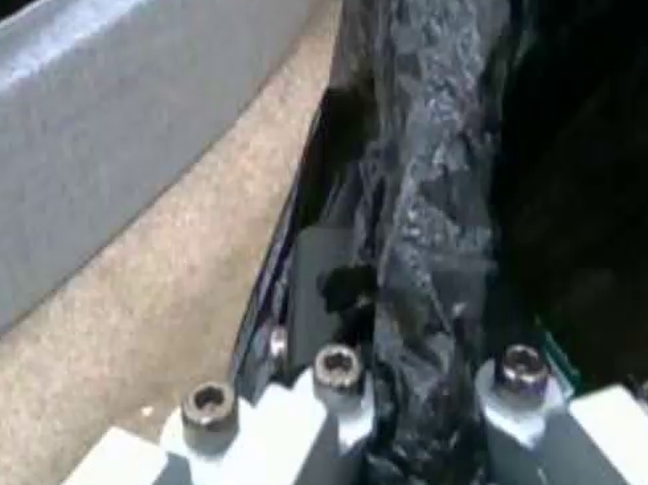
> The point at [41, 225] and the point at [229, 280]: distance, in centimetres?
Straight line: 16.0 centimetres.
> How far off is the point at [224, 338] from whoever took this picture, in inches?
The point at [224, 338] sits about 21.7 inches away.
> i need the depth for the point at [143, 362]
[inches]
About 21.1 inches from the camera.
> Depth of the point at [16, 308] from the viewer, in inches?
Its depth is about 21.1 inches.
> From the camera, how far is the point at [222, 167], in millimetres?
Looks like 652 millimetres.
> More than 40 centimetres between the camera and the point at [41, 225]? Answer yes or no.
Yes.
